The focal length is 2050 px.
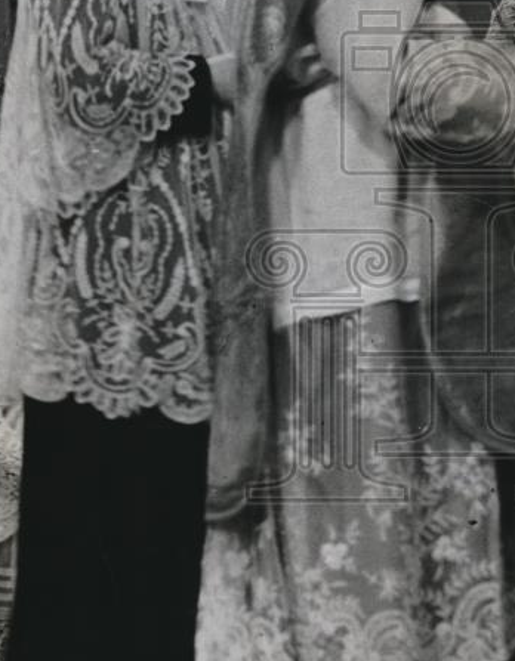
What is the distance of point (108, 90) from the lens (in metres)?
4.23

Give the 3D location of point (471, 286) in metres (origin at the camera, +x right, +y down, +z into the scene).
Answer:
(0.44, -0.09, 4.21)

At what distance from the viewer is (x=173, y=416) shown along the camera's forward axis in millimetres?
4234

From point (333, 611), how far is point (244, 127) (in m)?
1.01

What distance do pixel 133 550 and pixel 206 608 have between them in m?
0.19

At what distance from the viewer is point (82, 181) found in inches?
167

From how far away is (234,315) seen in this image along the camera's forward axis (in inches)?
166

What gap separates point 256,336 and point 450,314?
40 centimetres

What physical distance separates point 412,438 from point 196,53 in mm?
911

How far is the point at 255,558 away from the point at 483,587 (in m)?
0.47

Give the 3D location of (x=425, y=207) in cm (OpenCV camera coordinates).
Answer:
(35, -25, 422)

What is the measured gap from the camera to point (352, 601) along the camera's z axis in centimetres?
421

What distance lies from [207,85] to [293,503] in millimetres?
883

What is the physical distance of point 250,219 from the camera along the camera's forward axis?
13.9ft

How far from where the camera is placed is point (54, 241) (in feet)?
13.9

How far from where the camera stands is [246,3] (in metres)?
4.23

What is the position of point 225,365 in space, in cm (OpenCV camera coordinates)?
(-7, 7, 422)

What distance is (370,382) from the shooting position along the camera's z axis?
166 inches
